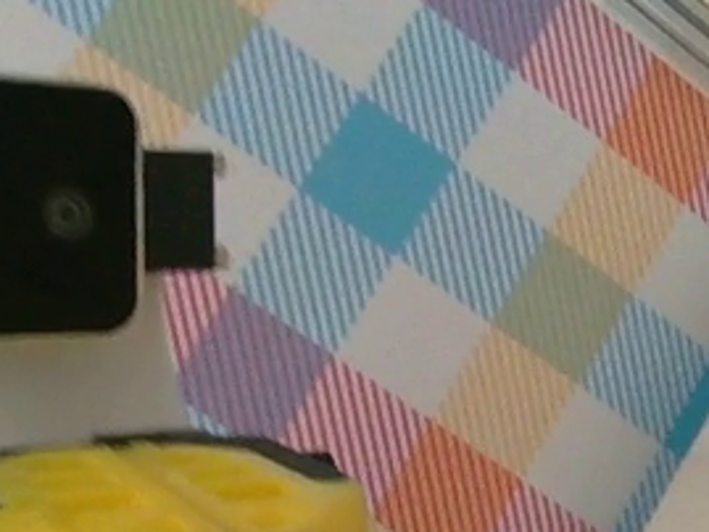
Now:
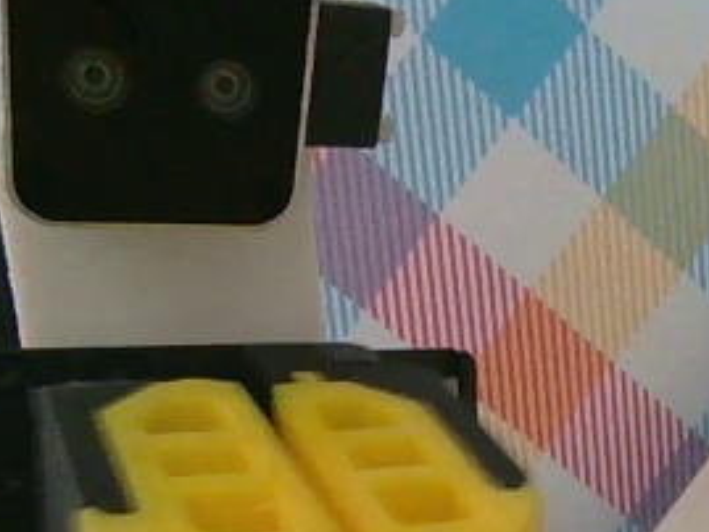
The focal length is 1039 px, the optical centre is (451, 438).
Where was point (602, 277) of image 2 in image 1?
[500, 398]
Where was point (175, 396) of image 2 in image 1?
moved
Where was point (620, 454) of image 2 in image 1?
out of view
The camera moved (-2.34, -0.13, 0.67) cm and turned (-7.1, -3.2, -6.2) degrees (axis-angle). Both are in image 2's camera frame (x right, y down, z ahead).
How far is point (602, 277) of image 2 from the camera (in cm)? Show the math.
Match in image 1: (500, 398)
Lens distortion: small
With the camera's turn undone = (500, 398) rotated by (7.1, 3.2, 6.2) degrees = (570, 276)
Disparity in x = 570 − 602 = -32 px
Pixels from centre = 570 − 451 = 119 px
Depth = (focal length × move right − pixels from centre × move ahead) ÷ disparity = (1039 × (-2.34) − 119 × 0.67) ÷ (-32) = (-2431.26 − 79.73) ÷ (-32) = -2510.99 ÷ (-32) = 78.5 cm
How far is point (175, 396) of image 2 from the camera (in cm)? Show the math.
Match in image 1: it moved, so can't triangulate
Depth ≈ 13.4 cm
